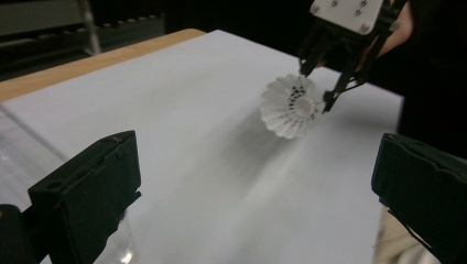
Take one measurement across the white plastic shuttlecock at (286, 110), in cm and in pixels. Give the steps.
Physical span ≈ 6.4 cm
Edge pixels: (273, 131), (308, 79)
Apparent span = sqrt((308 - 273)^2 + (131 - 79)^2) = 63 px
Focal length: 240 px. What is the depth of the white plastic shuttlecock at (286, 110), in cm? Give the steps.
Depth = focal length * physical span / apparent span = 240 * 6.4 / 63 = 24.4 cm
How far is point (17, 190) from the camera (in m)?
0.24
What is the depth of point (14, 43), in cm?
169.5
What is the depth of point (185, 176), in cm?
28.1
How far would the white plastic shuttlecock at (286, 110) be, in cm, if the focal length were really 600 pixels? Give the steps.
Depth = focal length * physical span / apparent span = 600 * 6.4 / 63 = 61.0 cm
